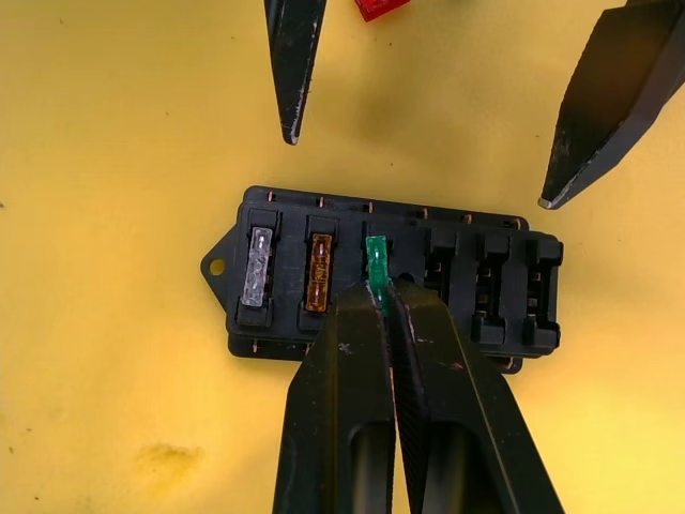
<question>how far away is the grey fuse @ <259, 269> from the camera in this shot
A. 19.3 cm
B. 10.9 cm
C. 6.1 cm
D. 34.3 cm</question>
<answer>B</answer>
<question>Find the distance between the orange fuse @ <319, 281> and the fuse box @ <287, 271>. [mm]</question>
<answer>9 mm.</answer>
